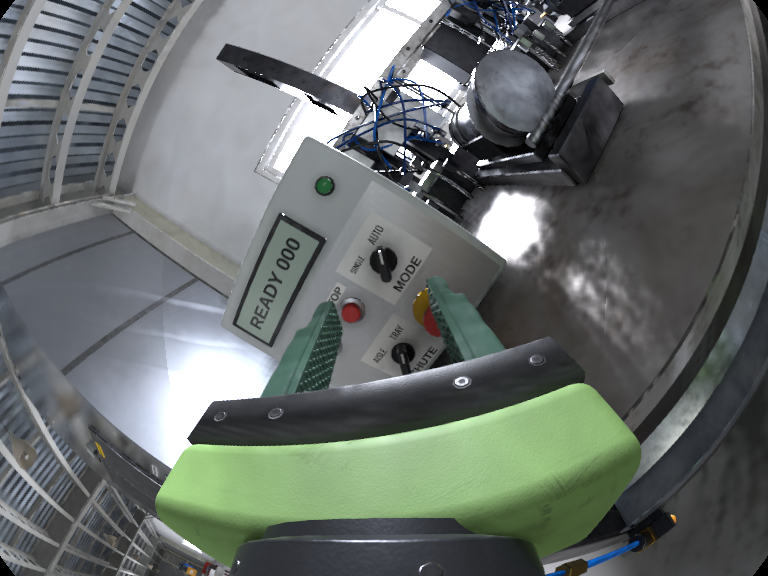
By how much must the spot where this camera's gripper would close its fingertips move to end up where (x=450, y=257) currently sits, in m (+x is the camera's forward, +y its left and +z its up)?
(0.121, -0.075, 0.046)

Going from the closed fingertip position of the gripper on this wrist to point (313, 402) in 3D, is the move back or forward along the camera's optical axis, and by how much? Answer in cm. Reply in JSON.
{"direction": "back", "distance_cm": 11.5}

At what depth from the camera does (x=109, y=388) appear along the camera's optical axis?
1012 millimetres

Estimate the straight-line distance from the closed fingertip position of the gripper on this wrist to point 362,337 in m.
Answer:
0.163

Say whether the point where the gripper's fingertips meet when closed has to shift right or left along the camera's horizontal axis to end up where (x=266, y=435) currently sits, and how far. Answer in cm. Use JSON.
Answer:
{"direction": "left", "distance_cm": 2.9}

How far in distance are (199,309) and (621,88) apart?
271.8cm

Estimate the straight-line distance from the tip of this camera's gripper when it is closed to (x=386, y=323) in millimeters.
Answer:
150

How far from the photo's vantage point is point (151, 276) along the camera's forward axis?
6.416ft

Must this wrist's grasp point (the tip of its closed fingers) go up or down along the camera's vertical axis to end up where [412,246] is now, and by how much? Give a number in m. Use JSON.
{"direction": "up", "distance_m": 0.057}

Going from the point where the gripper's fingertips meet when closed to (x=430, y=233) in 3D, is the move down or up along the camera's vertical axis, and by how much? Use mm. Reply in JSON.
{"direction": "up", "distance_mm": 71}

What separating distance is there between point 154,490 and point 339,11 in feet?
14.142

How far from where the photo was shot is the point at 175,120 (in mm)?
2144

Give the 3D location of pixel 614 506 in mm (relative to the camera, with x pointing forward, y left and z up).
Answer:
(381, -579, -549)

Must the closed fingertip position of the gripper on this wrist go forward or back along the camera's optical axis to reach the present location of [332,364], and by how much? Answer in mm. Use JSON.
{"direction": "back", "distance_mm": 38}

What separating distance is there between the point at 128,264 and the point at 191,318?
2.965 ft

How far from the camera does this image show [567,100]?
265 millimetres

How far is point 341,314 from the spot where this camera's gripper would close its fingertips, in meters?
0.139

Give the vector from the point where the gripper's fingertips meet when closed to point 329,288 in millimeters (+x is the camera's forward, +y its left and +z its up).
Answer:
(133, 62, 11)

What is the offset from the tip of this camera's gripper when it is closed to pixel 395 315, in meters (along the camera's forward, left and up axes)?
(0.144, -0.014, -0.020)

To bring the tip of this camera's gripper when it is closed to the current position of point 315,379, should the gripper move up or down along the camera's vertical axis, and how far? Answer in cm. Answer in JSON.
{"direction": "down", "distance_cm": 2.8}
